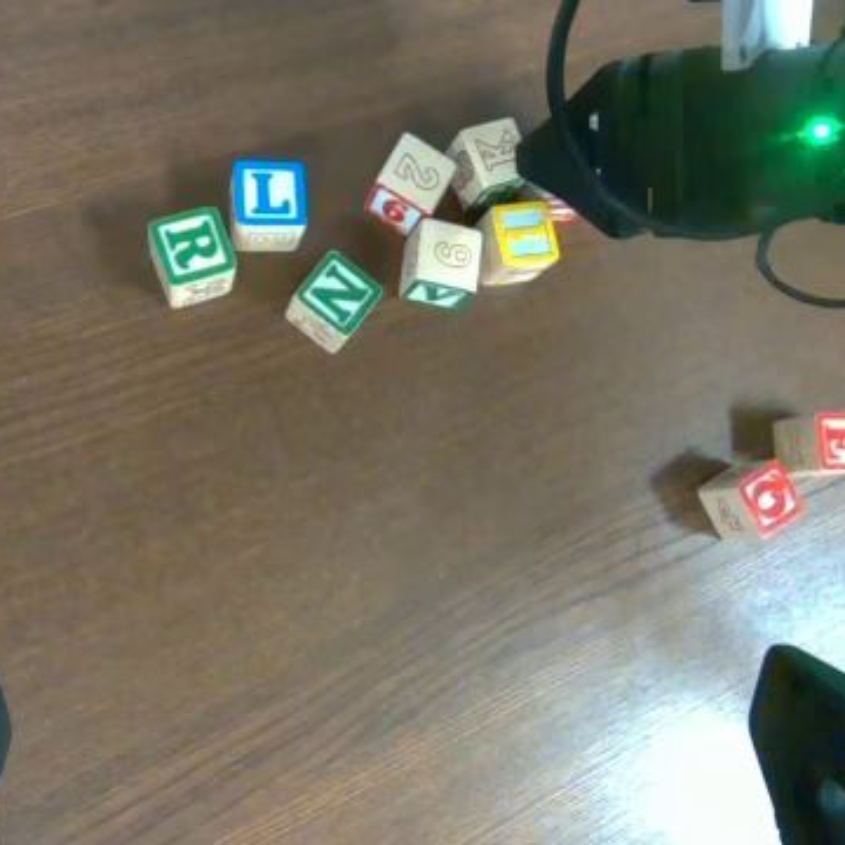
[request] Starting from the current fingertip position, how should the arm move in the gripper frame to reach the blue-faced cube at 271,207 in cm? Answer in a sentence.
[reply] The move is 4.9cm to the left, 1.1cm up and 26.8cm forward.
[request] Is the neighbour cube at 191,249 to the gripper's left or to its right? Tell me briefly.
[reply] Left for the neighbour cube at 191,249.
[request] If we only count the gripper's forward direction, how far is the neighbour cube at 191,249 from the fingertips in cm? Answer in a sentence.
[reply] That'd be 24.9cm.
